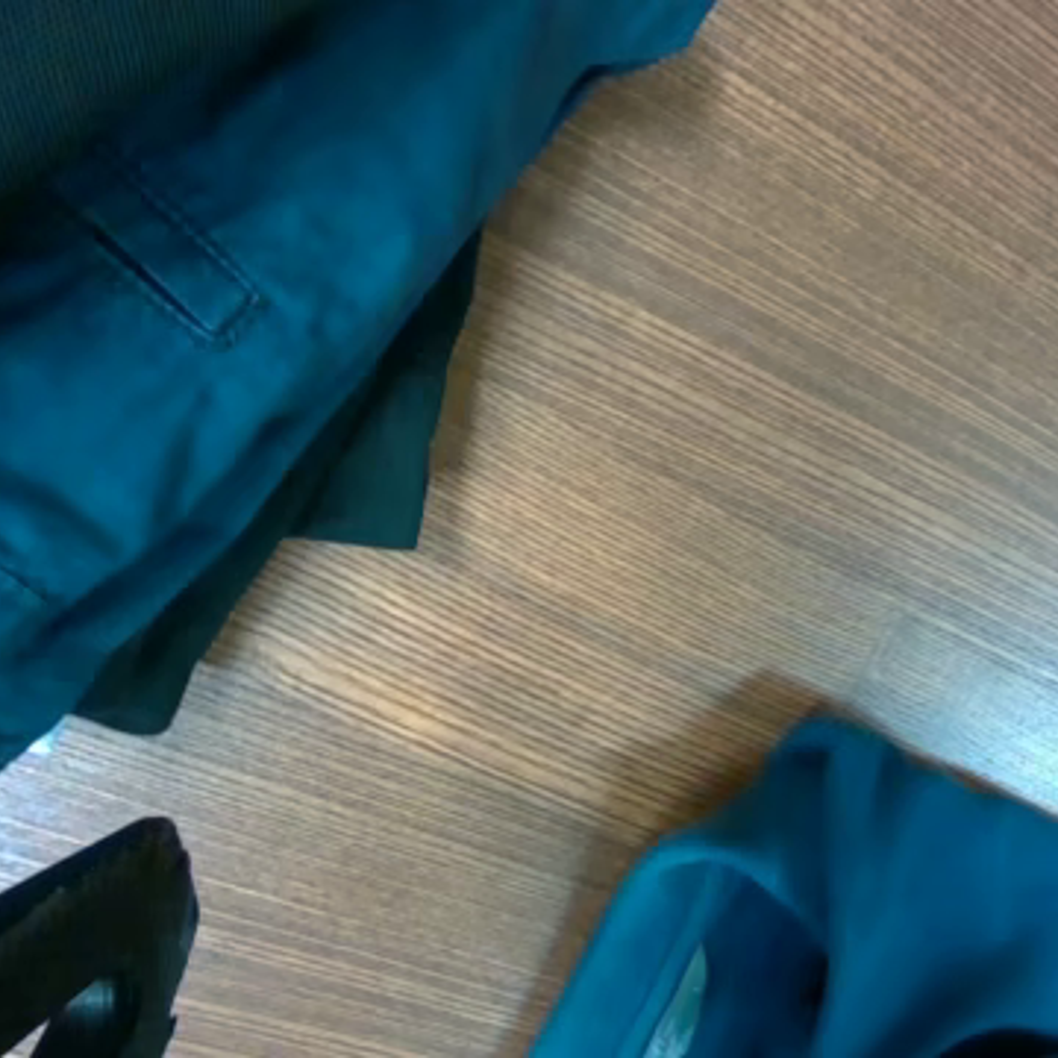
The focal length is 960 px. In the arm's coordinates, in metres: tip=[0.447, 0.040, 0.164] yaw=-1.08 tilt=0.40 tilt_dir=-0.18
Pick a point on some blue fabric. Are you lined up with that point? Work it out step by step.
Blue fabric: pixel (107, 383)
Spot straight below the gripper: (495, 559)
Error right in the picture ~ -0.073 m
Error up in the picture ~ 0.047 m
Picture right, in the arm's axes = (cos(yaw), sin(yaw)) = (cos(-1.08), sin(-1.08)) = (0.471, -0.882)
Picture up, in the arm's axes = (-sin(yaw), cos(yaw)) = (0.882, 0.471)
Move = error right * picture right + error up * picture up = -0.073 * (0.471, -0.882) + 0.047 * (0.882, 0.471) = (0.007, 0.087) m
New position = tip + move = (0.447, 0.040) + (0.007, 0.087) = (0.454, 0.127) m
Distance to move = sqrt(0.007**2 + 0.087**2) = 0.087 m
Lined up (within 0.02 m)? 0.087 >= 0.02, so no
